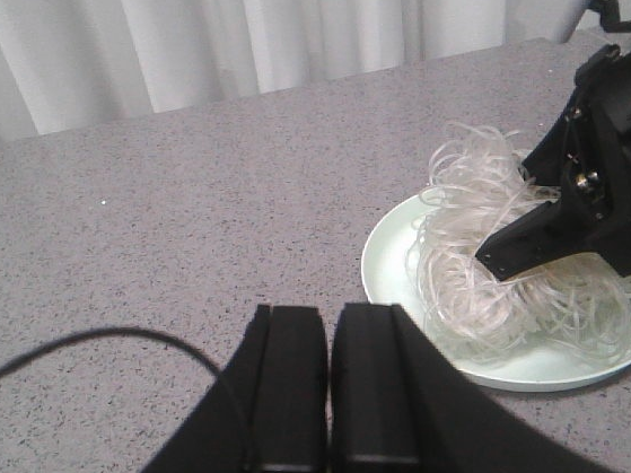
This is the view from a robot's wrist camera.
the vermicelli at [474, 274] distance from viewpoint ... 290 millimetres
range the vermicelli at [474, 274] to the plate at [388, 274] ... 88 millimetres
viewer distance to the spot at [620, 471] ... 256 millimetres
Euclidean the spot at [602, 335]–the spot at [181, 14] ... 519 millimetres
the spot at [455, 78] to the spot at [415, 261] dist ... 315 millimetres
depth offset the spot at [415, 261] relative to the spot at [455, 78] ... -232 millimetres
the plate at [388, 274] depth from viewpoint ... 371 millimetres
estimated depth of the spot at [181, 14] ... 601 millimetres
